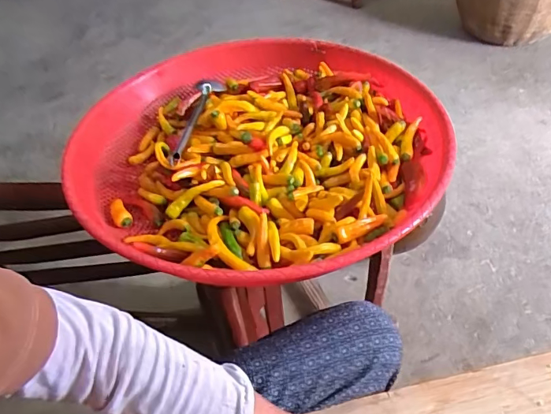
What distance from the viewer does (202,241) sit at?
1.605 ft

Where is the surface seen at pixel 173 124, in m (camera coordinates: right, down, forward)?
(-0.147, -0.119, 0.665)

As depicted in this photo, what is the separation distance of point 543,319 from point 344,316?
58.0cm

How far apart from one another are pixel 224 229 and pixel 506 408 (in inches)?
13.40

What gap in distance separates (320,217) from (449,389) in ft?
0.725

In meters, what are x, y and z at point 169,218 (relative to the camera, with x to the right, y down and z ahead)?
(-0.122, 0.013, 0.526)

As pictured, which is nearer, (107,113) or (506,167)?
(107,113)

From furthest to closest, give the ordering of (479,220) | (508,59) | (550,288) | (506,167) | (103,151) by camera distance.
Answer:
(508,59)
(506,167)
(479,220)
(550,288)
(103,151)

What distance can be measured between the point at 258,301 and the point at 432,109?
336 millimetres

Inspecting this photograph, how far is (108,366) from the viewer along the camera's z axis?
347 mm

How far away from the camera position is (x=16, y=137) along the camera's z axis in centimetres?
144.0

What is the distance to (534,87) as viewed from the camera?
1.316 m

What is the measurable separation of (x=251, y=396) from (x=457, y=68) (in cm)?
130.4

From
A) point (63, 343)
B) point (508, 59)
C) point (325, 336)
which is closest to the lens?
point (63, 343)

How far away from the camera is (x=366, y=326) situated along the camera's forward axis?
46.1 cm

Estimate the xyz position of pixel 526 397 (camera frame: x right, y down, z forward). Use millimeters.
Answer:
(254, 193, 450)

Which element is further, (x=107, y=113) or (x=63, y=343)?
(x=107, y=113)

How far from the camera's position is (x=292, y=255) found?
1.478 ft

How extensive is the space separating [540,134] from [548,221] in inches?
12.20

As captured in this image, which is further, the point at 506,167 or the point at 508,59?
the point at 508,59

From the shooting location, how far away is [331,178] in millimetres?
551

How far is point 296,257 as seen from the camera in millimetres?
446

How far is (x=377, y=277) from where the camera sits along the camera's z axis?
26.31 inches
